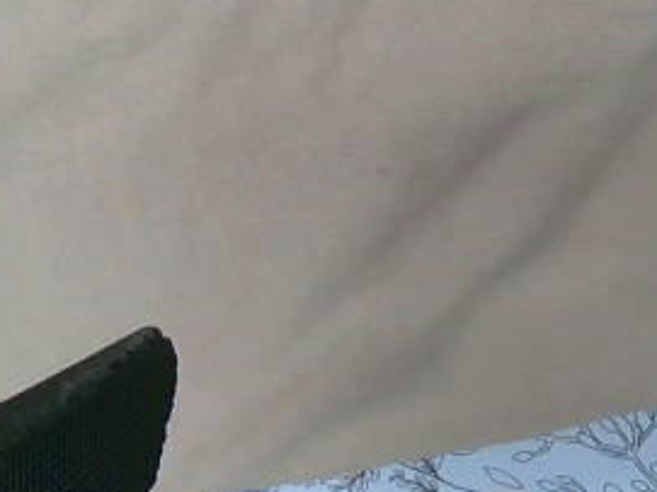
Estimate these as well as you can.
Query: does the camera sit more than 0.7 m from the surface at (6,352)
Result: no
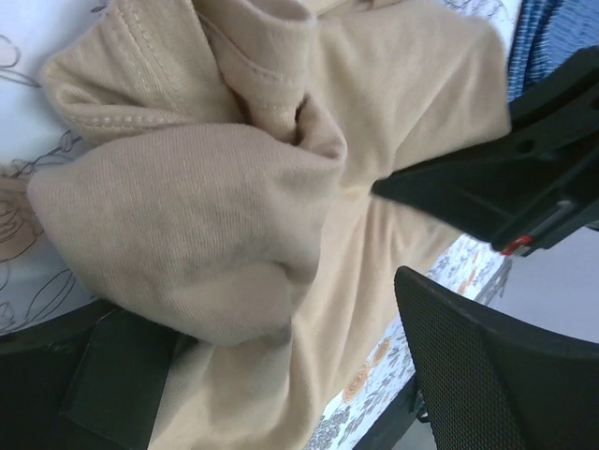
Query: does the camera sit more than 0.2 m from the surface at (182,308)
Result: no
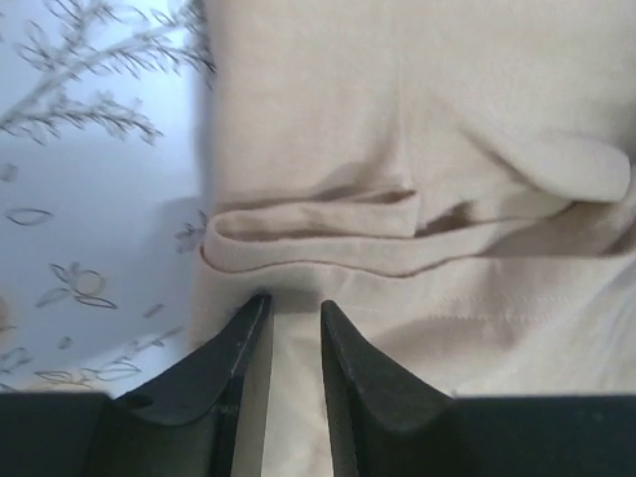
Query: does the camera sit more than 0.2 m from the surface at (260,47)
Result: no
